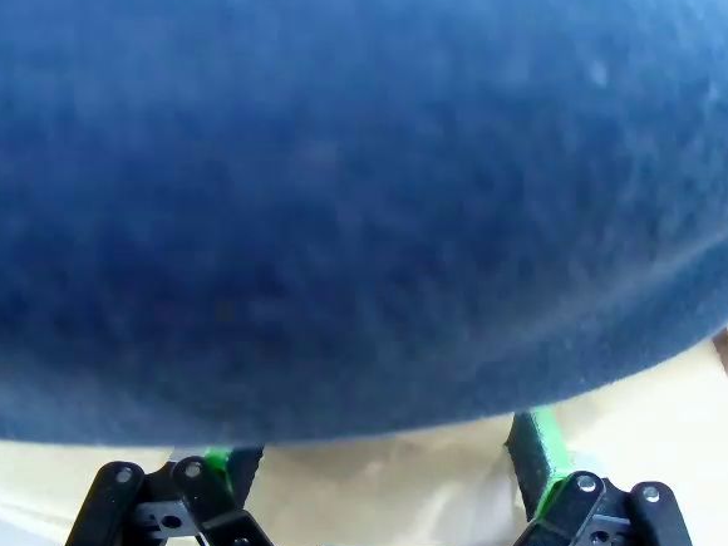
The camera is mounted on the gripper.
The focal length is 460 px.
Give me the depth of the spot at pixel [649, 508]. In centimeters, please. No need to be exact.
8 centimeters.
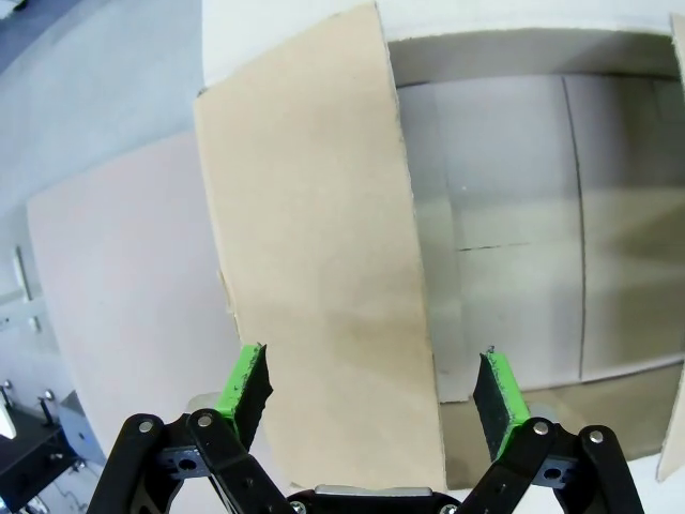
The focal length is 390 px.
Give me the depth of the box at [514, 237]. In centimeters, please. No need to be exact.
26 centimeters.
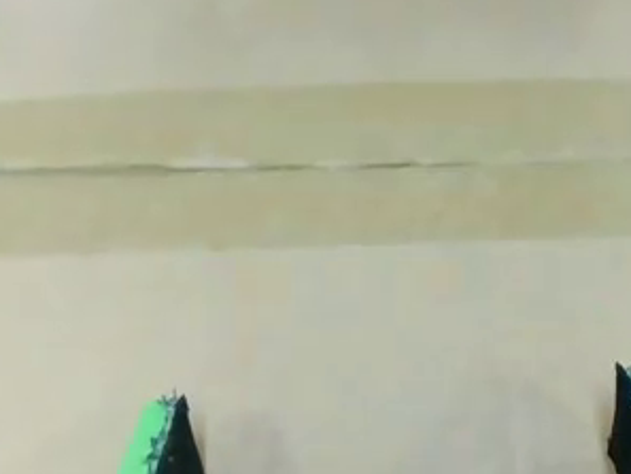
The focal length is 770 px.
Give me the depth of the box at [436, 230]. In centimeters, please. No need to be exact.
18 centimeters.
